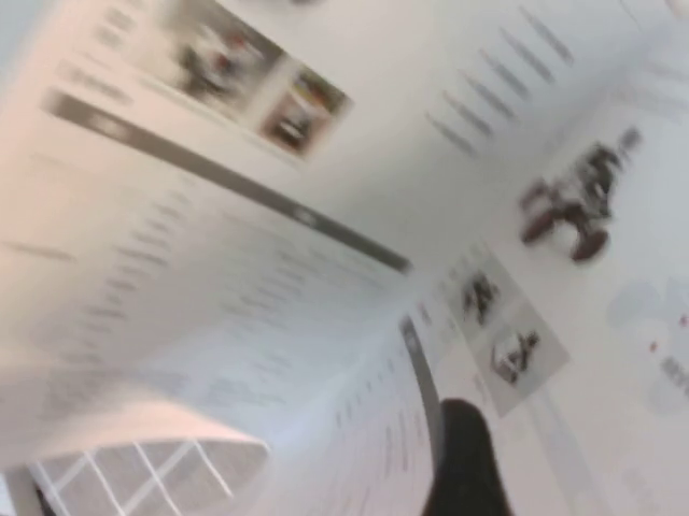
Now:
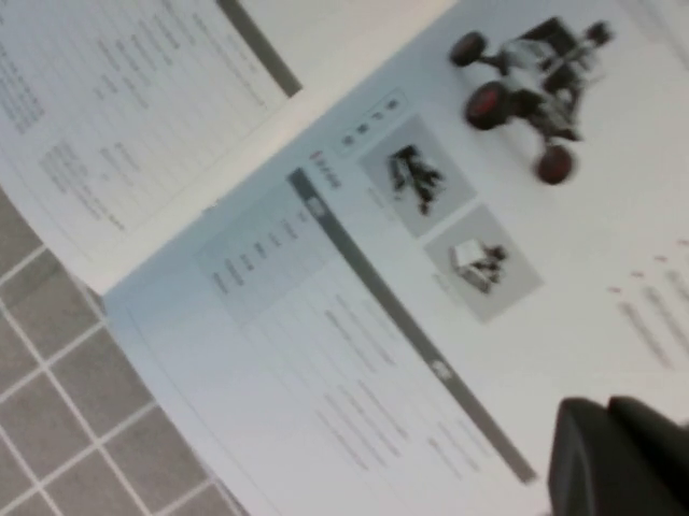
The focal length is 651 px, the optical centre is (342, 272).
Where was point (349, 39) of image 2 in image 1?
[449, 208]
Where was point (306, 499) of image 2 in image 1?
out of view
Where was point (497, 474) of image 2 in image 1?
out of view
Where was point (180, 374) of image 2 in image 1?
out of view
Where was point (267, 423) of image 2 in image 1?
out of view
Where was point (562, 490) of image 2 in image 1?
on the gripper
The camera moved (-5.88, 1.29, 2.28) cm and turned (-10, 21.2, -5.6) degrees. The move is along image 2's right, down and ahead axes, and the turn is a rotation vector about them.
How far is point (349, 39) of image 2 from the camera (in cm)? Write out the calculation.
Same point in image 1: (449, 208)
Lens distortion: small
Without the rotation = (449, 208) rotated by (10, -21.2, 5.6) degrees = (216, 87)
Parallax in x = 216 − 349 = -133 px
Pixels from centre = 216 − 342 = -126 px
Depth = (focal length × move right − pixels from centre × move ahead) / parallax = (651 × (-5.88) − (-126) × 2.28) / (-133) = (-3827.88 − (-287.28)) / (-133) = -3540.6 / (-133) = 26.6 cm
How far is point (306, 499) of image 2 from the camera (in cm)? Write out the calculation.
Same point in image 1: out of view, so can't triangulate
Depth by eye ≈ 30.5 cm
